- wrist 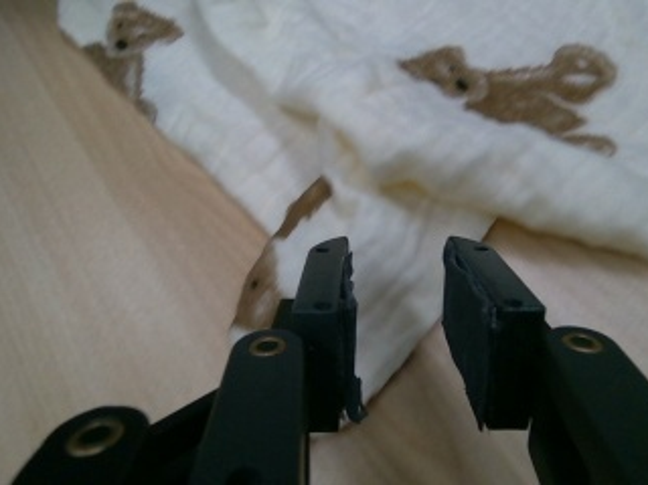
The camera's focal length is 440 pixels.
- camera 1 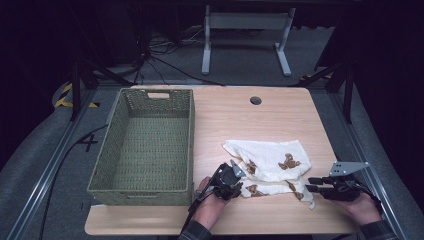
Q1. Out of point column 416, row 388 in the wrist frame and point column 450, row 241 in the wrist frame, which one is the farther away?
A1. point column 416, row 388 in the wrist frame

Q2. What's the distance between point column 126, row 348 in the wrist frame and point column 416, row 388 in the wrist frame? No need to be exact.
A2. approx. 9 cm

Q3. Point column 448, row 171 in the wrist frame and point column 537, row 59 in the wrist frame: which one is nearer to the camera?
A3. point column 448, row 171 in the wrist frame

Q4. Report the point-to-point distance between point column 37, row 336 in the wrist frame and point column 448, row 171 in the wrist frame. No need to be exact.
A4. approx. 14 cm

